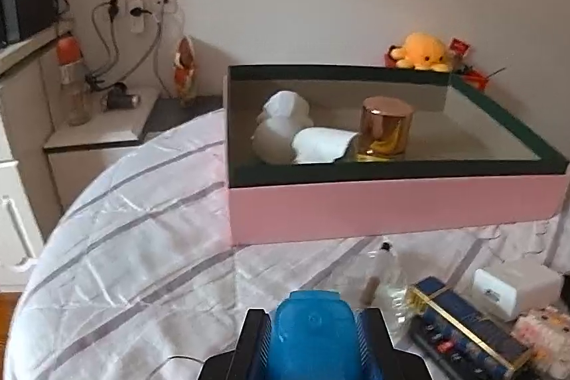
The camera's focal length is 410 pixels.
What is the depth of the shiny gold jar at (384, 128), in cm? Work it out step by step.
Physical span: about 4.4 cm
Endpoints: (360, 125), (408, 131)
Span in pixels = sqrt((408 - 360)^2 + (131 - 125)^2) = 48 px
Distance = focal length * physical span / span in pixels = 410 * 4.4 / 48 = 37.6 cm
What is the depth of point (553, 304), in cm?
23.1
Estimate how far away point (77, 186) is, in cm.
105.5
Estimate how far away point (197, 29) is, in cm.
120.8
